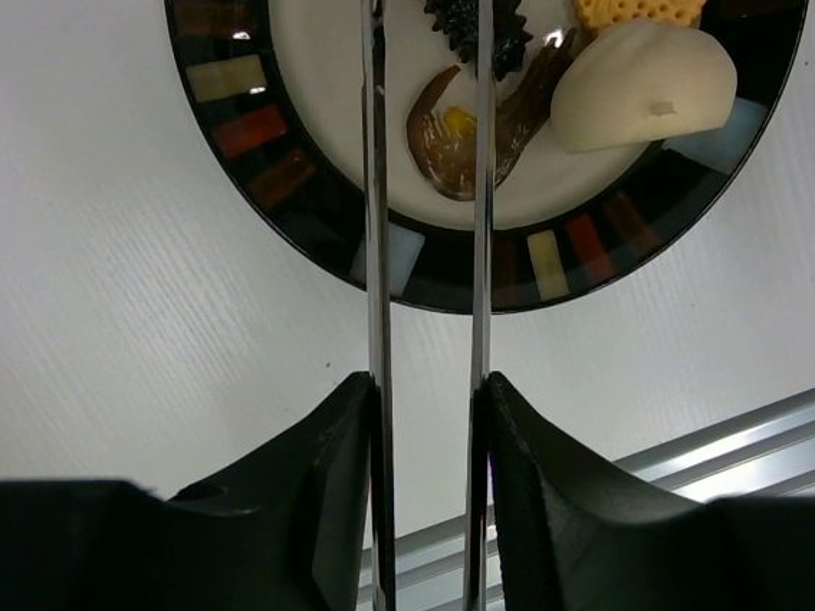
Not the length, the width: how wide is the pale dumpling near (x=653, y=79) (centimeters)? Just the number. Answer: 5.6
